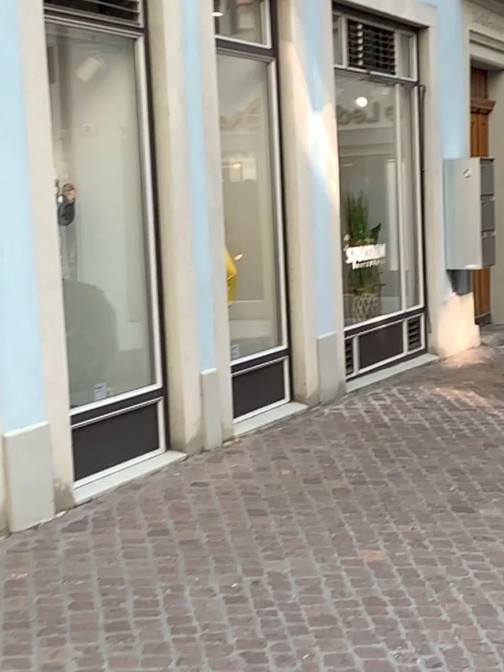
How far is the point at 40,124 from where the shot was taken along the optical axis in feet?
16.1

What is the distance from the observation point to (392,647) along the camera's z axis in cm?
357

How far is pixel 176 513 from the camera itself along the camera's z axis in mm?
4982

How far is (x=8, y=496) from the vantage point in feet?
15.7

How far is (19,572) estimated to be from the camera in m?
4.23

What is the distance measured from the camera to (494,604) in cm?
396
